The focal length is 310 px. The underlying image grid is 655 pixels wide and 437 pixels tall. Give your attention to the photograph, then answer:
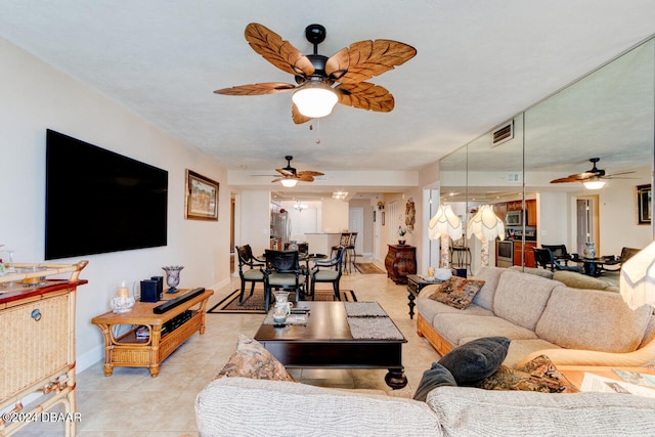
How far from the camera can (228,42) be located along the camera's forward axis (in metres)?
2.00

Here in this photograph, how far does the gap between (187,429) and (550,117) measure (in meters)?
3.82

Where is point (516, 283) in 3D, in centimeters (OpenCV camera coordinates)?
(171, 59, 277)

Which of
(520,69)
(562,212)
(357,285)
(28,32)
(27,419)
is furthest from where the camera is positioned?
(357,285)

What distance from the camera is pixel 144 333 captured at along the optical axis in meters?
2.76

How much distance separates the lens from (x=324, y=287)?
6.50m

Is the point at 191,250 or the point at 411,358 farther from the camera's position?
the point at 191,250

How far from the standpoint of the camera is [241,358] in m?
1.10

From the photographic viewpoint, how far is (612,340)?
1.83 meters

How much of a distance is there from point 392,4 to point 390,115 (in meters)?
1.70

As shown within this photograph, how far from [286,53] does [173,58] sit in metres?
1.11

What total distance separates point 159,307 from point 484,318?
9.51 feet

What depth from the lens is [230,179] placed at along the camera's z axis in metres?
6.45

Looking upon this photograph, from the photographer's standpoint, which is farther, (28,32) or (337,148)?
(337,148)

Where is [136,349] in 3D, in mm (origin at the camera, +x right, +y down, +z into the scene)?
(-1630, 1118, 2605)

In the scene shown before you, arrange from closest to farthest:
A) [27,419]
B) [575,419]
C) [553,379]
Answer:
1. [575,419]
2. [553,379]
3. [27,419]

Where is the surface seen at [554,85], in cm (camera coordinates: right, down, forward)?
(192, -113, 259)

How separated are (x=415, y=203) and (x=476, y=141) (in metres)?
2.53

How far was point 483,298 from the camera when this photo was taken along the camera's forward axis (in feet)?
10.4

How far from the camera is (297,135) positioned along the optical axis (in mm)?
4086

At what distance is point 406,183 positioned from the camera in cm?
639

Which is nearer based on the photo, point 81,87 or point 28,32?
point 28,32

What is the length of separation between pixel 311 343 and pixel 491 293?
1998mm
